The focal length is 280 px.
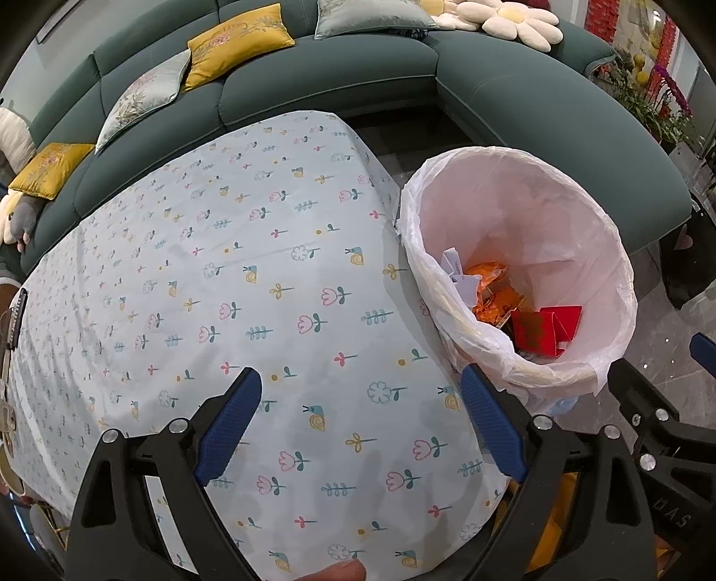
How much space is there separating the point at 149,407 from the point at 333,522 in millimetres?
197

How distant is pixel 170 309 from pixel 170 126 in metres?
0.75

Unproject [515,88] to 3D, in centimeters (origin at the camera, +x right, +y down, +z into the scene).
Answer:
(38.5, -49.8, 45.8)

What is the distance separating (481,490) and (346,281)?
0.20 metres

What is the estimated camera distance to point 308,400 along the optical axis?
0.622 feet

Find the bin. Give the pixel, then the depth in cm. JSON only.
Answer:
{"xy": [528, 367], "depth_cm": 15.4}

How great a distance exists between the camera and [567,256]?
0.28 meters

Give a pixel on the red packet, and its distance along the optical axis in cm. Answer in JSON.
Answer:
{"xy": [546, 331], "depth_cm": 25.8}

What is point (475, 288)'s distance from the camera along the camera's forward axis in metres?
0.29

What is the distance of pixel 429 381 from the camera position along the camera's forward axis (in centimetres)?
18.5

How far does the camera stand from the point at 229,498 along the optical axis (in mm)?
157

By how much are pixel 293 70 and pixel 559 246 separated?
0.80 metres

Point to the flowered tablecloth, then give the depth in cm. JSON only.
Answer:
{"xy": [269, 268], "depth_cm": 24.1}

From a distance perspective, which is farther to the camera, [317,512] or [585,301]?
[585,301]

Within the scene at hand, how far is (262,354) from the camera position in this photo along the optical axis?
208 millimetres

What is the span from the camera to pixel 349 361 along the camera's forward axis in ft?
0.66

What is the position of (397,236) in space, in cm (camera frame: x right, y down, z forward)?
(3.4, -4.8, 24.0)

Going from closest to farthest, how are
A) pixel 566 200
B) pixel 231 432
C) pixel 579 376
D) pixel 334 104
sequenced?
pixel 231 432 → pixel 579 376 → pixel 566 200 → pixel 334 104

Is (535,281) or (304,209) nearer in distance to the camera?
(304,209)

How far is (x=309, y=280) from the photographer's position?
0.759ft
